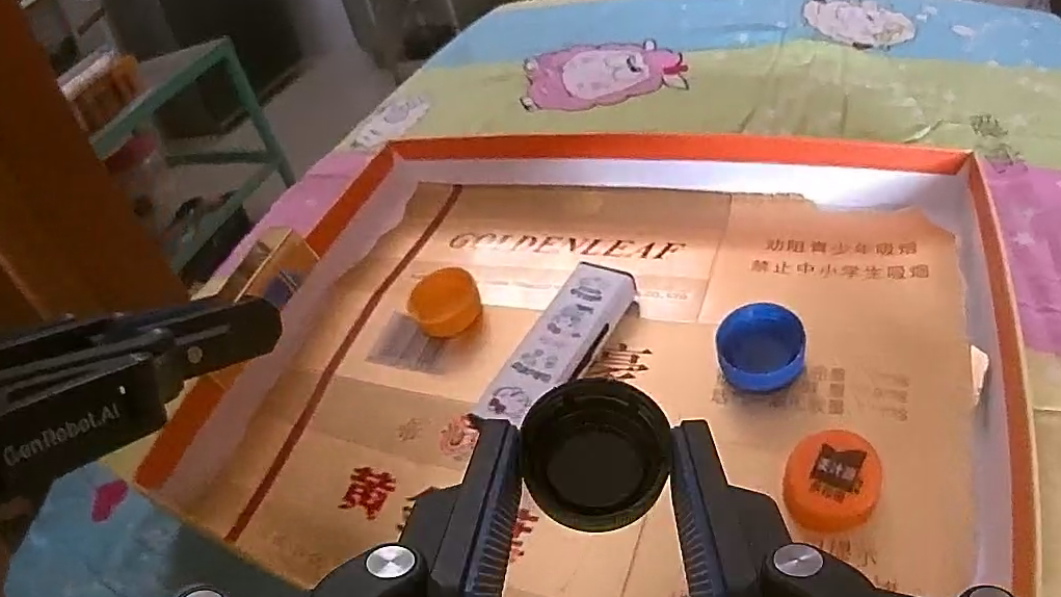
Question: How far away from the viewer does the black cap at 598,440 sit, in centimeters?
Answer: About 12.2 cm

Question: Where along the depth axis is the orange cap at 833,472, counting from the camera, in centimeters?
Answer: About 17.2 cm

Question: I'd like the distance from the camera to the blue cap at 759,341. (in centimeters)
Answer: About 21.6 cm

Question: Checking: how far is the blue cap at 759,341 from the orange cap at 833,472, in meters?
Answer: About 0.058 m

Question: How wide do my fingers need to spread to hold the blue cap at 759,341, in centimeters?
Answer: About 3.0 cm

